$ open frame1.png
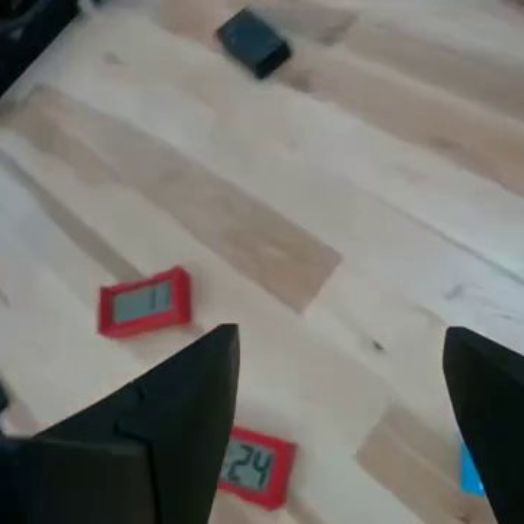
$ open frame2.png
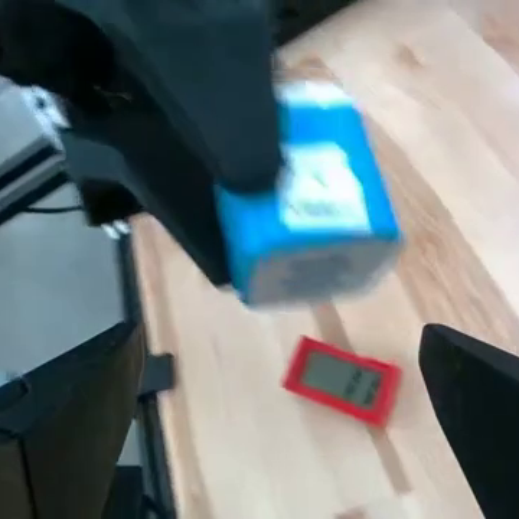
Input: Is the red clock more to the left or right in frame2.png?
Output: Right.
